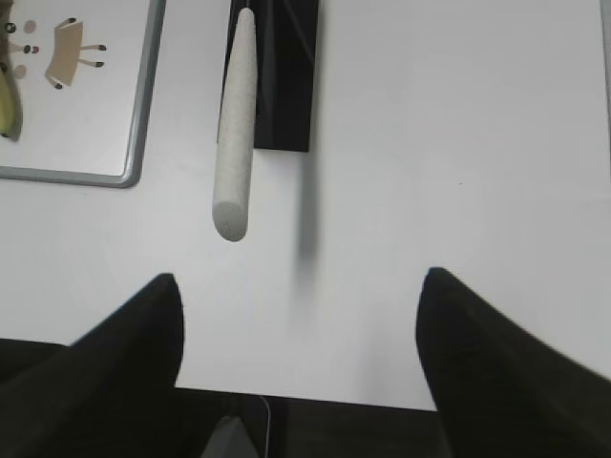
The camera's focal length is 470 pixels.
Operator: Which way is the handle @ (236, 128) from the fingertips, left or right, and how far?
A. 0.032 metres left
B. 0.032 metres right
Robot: A
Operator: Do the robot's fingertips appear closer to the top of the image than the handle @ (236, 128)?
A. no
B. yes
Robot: A
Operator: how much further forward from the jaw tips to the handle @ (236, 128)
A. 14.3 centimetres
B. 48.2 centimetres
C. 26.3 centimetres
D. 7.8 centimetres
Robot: A
